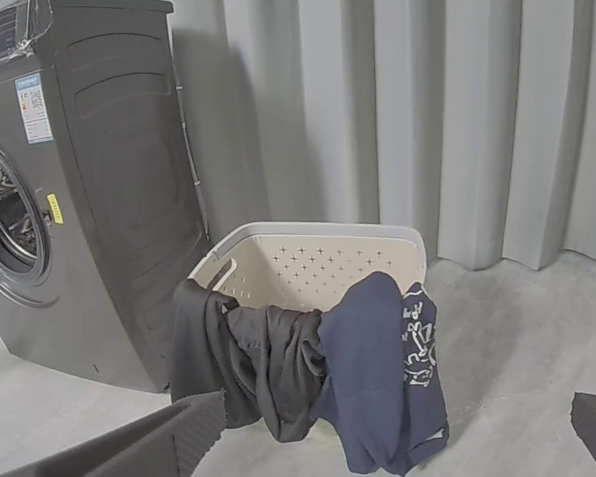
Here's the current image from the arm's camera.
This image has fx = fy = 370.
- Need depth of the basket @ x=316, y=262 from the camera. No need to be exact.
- 78 cm.
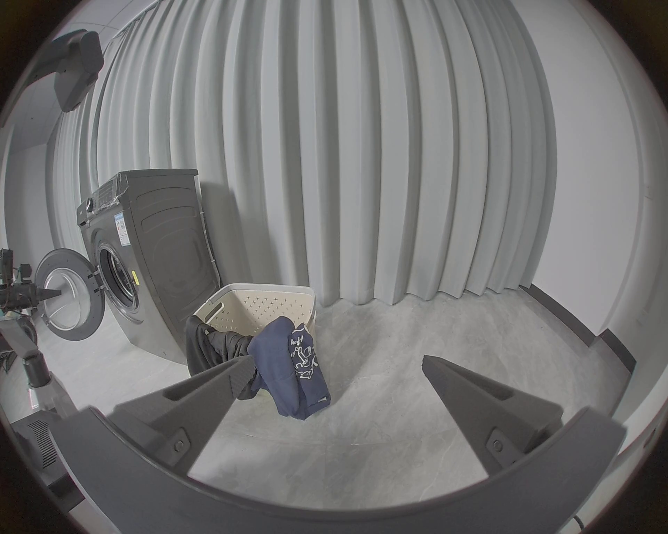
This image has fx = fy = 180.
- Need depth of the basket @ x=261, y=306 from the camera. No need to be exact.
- 69 cm.
